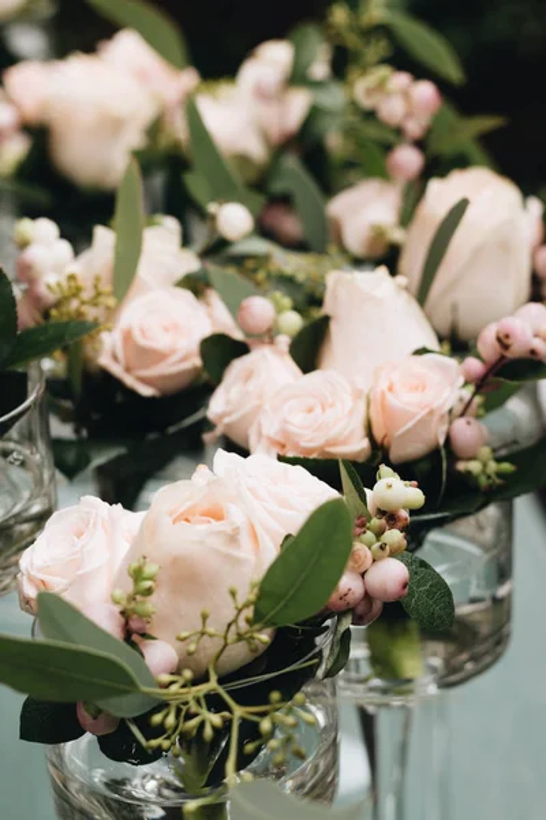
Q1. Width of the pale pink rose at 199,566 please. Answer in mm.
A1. I'd put it at 53 millimeters.

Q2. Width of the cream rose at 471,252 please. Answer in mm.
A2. I'd put it at 48 millimeters.

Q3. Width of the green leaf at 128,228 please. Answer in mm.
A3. I'd put it at 10 millimeters.

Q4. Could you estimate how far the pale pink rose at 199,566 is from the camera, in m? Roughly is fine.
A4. 0.45 meters from the camera.

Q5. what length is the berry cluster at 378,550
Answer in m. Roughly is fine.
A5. Best guess, 0.04 meters.

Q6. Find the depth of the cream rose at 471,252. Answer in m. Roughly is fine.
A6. 0.63 meters, roughly.

